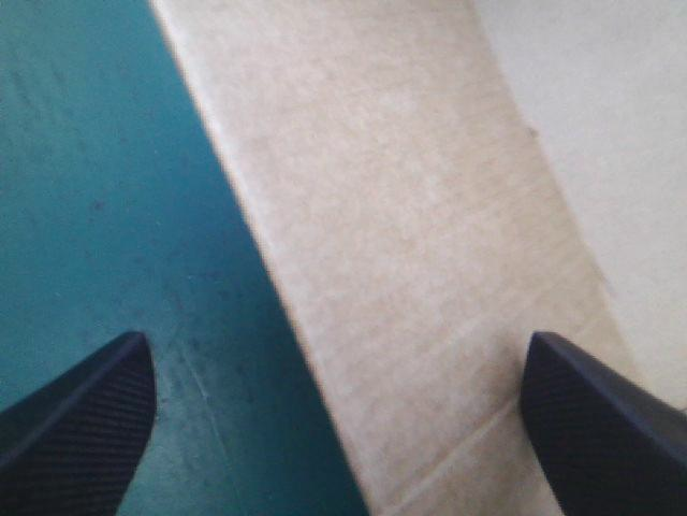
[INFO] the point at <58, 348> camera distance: 0.215m
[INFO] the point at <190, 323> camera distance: 0.211m
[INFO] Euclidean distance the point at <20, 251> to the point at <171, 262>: 0.062m
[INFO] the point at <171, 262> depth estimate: 0.211m
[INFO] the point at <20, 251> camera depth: 0.216m
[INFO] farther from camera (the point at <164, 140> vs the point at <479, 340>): The point at <164, 140>
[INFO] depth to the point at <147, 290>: 0.212m
